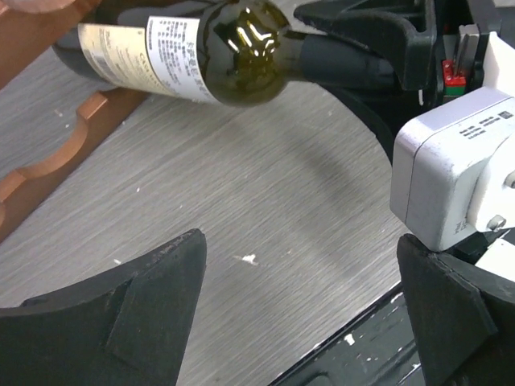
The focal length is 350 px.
Would the wine bottle be too far away for the gripper fingertips to reach if they can move at most 70mm in a straight line?
A. No
B. Yes
B

Is the wine rack seen at [15, 27] sitting left or right of the wine bottle in the photo?
A. right
B. left
B

